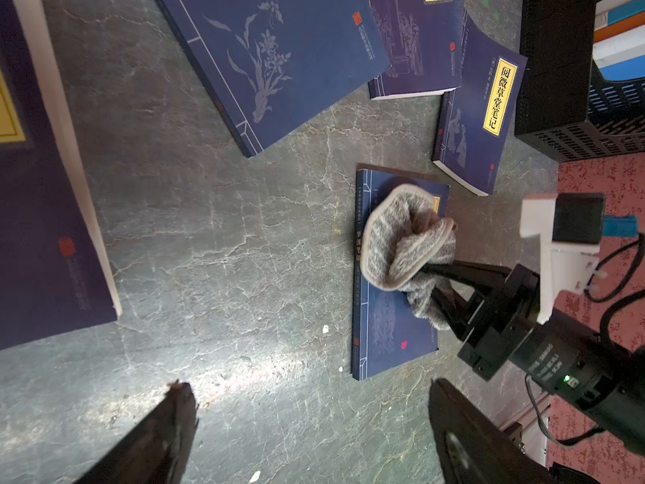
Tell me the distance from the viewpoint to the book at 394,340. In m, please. 0.289 metres.
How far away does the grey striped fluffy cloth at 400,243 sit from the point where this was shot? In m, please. 0.254 metres.
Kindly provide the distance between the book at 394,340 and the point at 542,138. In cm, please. roughly 44.8 centimetres
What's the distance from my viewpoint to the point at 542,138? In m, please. Looks like 0.484 metres.
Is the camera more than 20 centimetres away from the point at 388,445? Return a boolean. True
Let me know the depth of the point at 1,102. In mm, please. Depth: 95 millimetres.
